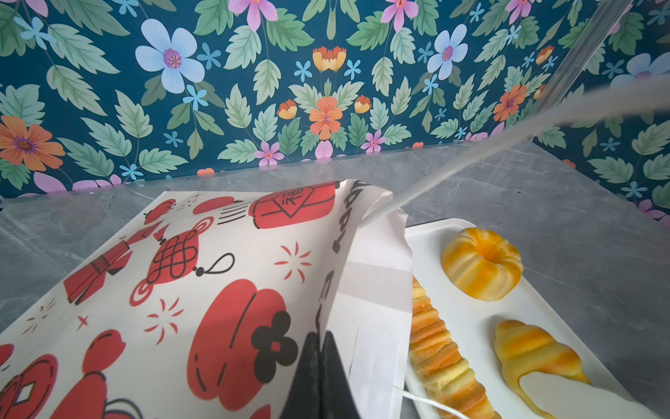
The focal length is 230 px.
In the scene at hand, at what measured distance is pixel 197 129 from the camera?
423 mm

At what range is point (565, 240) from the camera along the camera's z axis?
39.2 cm

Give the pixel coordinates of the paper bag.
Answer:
(181,291)

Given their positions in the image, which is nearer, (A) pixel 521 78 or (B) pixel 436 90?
(B) pixel 436 90

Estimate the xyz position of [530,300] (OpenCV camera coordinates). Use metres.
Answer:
(0.280, 0.109, 0.313)

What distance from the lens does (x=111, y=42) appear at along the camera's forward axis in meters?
0.32

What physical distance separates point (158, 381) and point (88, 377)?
5.4cm

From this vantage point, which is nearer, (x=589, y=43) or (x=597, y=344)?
(x=597, y=344)

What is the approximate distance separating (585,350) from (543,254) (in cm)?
14.3

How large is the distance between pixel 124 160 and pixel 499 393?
628 mm

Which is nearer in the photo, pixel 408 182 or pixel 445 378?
pixel 445 378

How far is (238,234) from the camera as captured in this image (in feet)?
0.53

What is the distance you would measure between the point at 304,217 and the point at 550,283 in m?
0.40

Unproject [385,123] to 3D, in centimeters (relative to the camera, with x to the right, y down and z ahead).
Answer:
(14.5, -19.0, 53.1)

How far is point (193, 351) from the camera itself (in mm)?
127

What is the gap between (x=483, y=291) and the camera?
0.976 feet

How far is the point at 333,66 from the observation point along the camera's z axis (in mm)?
424

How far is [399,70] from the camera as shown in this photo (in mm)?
462
